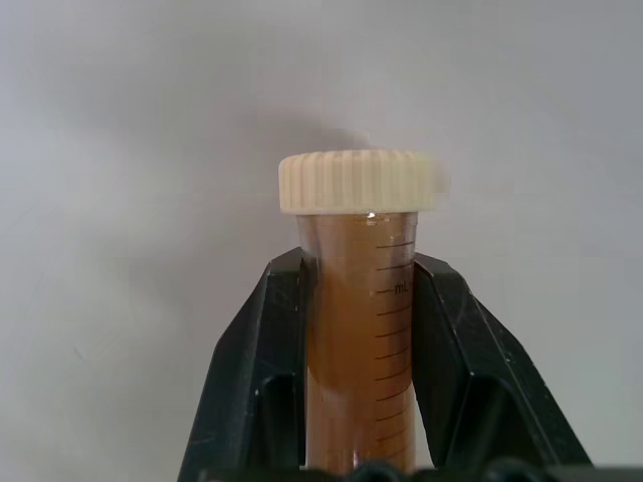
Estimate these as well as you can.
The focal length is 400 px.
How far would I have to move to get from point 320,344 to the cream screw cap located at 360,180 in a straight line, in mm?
36 mm
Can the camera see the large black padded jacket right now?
nope
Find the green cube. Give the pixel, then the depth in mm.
not in this picture
